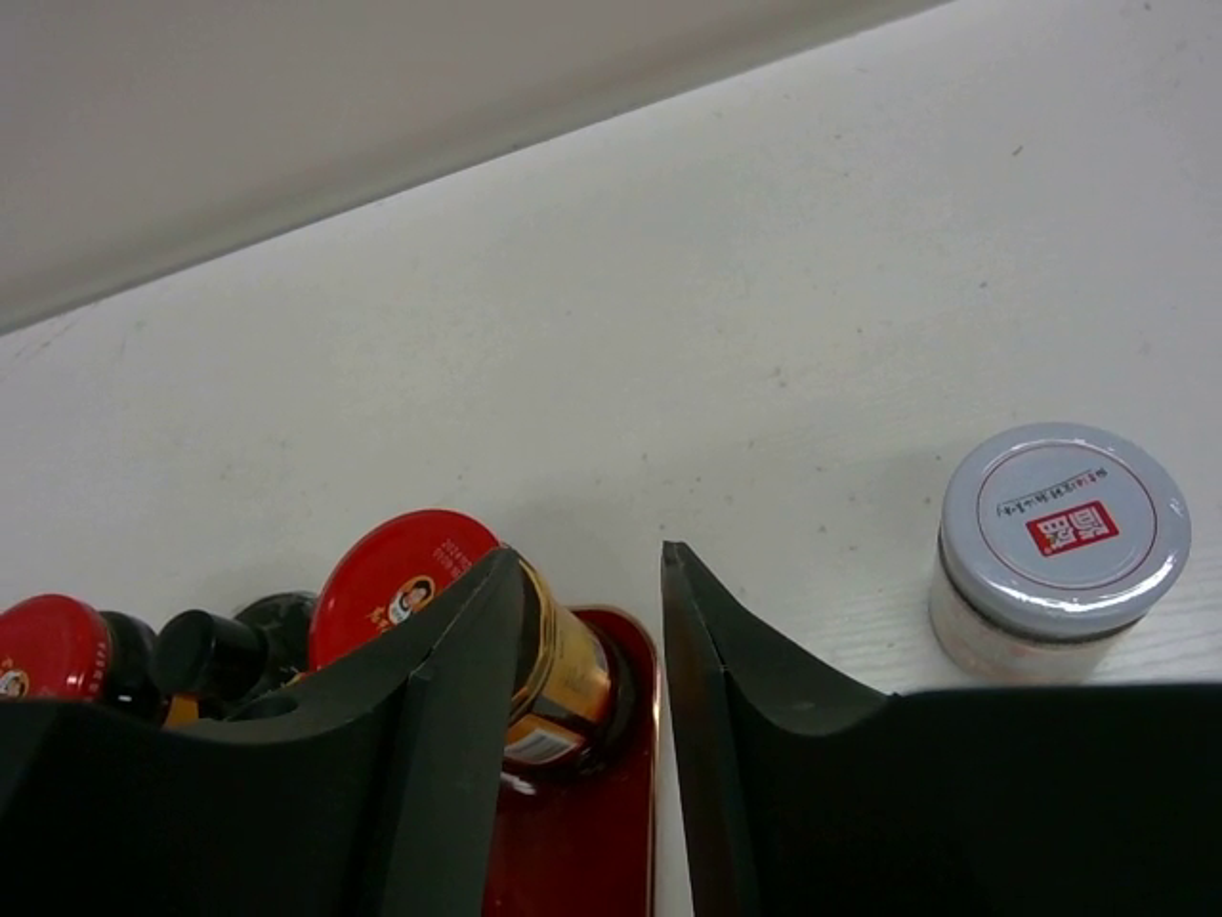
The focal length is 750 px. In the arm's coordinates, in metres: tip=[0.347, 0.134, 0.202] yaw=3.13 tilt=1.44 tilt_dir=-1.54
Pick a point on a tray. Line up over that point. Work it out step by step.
Tray: at (594, 805)
Spot straight below the gripper: (757, 742)
Gap right in the image ≈ -0.068 m
Gap up in the image ≈ -0.019 m
Image right, in the arm's axes = (cos(yaw), sin(yaw)) = (cos(3.13), sin(3.13)) = (-1.000, 0.012)
Image up, in the arm's axes = (-sin(yaw), cos(yaw)) = (-0.012, -1.000)
Move = gap right × image right + gap up × image up = -0.068 × (-1.000, 0.012) + (-0.019) × (-0.012, -1.000) = (0.068, 0.018) m
New position = tip + move = (0.347, 0.134) + (0.068, 0.018) = (0.415, 0.152) m
Length of the move = √(0.068² + 0.018²) = 0.070 m
Lined up already (within 0.02 m)? 0.070 ≥ 0.02, so no
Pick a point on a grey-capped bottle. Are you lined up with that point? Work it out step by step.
Grey-capped bottle: at (1060, 545)
Spot straight below the gripper: (757, 742)
Gap right in the image ≈ 0.104 m
Gap up in the image ≈ 0.026 m
Image right, in the arm's axes = (cos(yaw), sin(yaw)) = (cos(3.13), sin(3.13)) = (-1.000, 0.012)
Image up, in the arm's axes = (-sin(yaw), cos(yaw)) = (-0.012, -1.000)
Move = gap right × image right + gap up × image up = 0.104 × (-1.000, 0.012) + 0.026 × (-0.012, -1.000) = (-0.104, -0.025) m
New position = tip + move = (0.347, 0.134) + (-0.104, -0.025) = (0.243, 0.109) m
Length of the move = √((-0.104)² + (-0.025)²) = 0.107 m
Lined up (within 0.02 m)? 0.107 ≥ 0.02, so no
